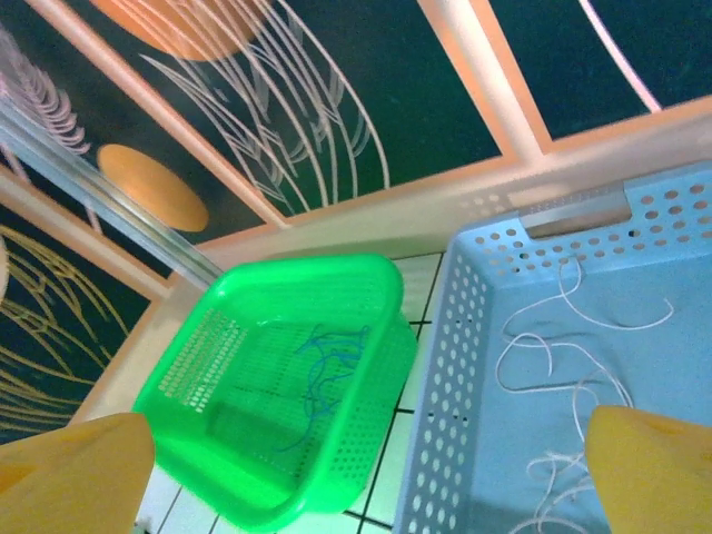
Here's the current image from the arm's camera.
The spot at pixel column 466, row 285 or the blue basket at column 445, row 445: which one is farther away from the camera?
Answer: the spot at pixel column 466, row 285
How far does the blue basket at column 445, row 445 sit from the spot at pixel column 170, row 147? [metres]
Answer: 0.473 m
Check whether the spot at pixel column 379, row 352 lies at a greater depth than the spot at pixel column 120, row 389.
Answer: no
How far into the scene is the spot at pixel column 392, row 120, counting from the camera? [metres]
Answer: 0.401 m
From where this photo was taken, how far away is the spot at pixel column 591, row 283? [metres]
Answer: 0.382 m
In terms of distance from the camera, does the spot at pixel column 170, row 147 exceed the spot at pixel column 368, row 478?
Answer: yes
